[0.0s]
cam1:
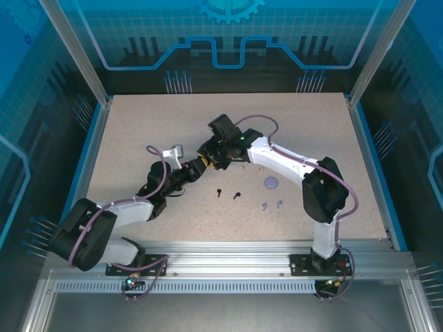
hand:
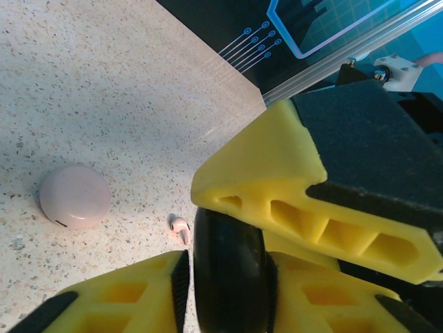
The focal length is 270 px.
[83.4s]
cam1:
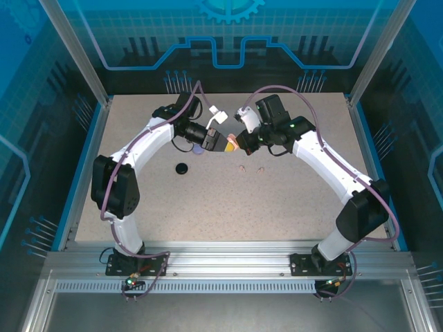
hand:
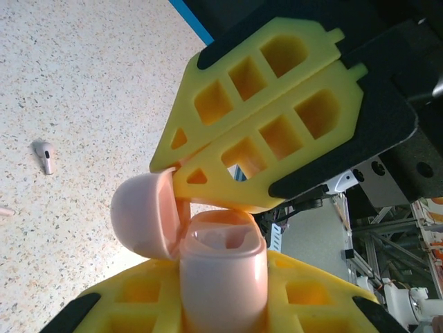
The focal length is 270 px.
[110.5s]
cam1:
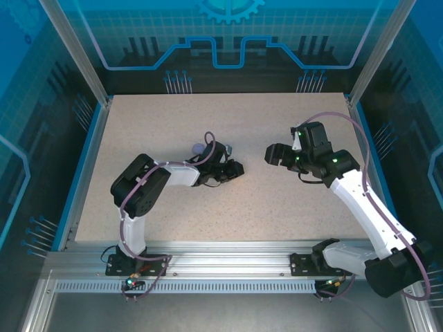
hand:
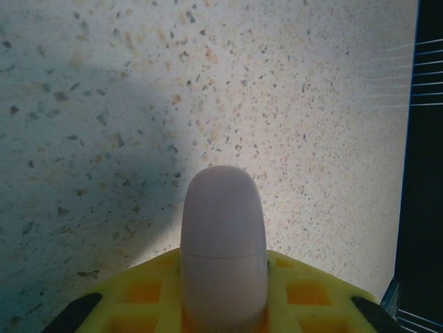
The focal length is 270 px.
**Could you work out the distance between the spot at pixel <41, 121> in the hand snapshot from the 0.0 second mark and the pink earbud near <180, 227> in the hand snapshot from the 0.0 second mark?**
~6.2 in

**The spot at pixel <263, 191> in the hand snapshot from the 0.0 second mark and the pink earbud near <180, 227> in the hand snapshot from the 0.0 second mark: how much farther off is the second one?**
Roughly 8.5 in.

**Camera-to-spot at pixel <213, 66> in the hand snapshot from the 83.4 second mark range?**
About 3.1 in.

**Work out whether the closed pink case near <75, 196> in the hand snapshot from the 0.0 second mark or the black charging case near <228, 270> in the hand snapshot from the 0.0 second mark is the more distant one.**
I'd go with the closed pink case.

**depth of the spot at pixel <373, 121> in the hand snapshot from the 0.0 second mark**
Estimated at 2.6 in.

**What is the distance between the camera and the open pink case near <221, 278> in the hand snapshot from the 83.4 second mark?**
2.4 in or so.

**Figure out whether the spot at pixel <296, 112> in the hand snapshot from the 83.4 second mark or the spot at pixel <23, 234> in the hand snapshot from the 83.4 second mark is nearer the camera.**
The spot at pixel <296, 112> in the hand snapshot from the 83.4 second mark is closer.

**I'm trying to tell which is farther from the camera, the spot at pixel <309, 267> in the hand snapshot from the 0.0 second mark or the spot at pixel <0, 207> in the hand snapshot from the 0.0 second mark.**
The spot at pixel <0, 207> in the hand snapshot from the 0.0 second mark lies farther out.

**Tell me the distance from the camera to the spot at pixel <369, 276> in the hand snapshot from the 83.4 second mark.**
The depth is 35.0 in.

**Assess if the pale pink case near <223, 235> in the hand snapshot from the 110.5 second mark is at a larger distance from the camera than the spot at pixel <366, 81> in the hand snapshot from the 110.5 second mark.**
no

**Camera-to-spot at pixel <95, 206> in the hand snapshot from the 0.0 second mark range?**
Depth: 7.9 in.

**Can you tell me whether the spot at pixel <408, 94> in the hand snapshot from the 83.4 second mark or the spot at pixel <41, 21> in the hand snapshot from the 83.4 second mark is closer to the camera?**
Closer: the spot at pixel <408, 94> in the hand snapshot from the 83.4 second mark

